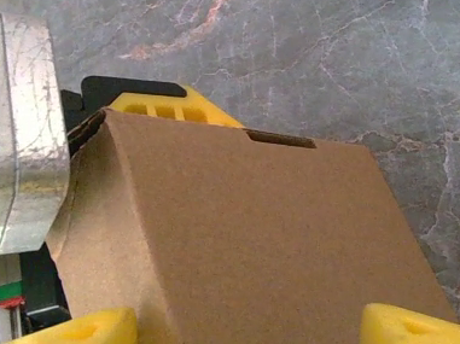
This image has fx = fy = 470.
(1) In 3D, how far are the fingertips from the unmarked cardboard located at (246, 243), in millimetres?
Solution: 24
